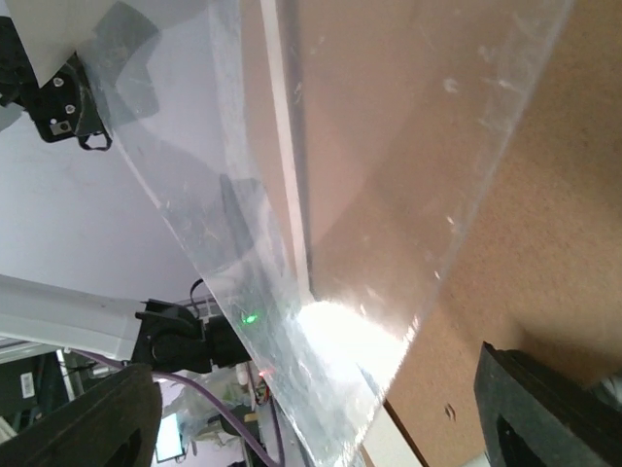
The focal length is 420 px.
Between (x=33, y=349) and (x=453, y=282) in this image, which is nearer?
(x=453, y=282)

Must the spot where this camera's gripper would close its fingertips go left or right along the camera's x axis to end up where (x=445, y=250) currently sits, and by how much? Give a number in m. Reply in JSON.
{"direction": "right", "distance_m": 0.033}

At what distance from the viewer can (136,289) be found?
813 millimetres

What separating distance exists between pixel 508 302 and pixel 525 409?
2.4cm

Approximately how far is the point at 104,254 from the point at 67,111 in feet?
1.499

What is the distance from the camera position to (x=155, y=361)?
1.492 feet

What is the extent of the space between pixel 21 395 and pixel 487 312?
1.102 m

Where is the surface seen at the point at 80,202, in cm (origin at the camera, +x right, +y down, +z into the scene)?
(-37.1, -4.9, 66.7)

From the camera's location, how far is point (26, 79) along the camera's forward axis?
1.181ft

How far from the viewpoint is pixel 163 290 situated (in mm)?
834

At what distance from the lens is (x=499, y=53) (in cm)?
7.9

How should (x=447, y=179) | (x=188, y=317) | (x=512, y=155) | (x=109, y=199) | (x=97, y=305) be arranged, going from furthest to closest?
(x=109, y=199) > (x=188, y=317) > (x=97, y=305) > (x=447, y=179) > (x=512, y=155)

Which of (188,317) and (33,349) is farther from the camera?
(33,349)

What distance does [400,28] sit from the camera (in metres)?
0.107

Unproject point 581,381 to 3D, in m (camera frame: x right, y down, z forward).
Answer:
(0.052, 0.028, 0.079)

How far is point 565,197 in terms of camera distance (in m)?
0.073

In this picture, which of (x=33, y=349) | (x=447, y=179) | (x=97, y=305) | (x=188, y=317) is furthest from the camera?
(x=33, y=349)

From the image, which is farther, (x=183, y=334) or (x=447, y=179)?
(x=183, y=334)

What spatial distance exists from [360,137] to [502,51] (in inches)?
2.58

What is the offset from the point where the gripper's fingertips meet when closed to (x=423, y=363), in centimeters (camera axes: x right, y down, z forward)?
(3.5, 0.8, 4.1)

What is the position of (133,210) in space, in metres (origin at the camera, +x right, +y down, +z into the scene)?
(-0.303, -0.039, 0.710)

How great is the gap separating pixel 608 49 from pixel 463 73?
1.21 inches

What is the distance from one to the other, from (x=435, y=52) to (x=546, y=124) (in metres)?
0.035

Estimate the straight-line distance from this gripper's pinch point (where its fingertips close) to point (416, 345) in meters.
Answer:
0.054

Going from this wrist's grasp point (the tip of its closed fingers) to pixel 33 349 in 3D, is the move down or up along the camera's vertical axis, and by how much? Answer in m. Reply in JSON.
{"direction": "down", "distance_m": 0.195}

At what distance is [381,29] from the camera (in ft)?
0.379

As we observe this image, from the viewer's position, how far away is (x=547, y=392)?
71 mm
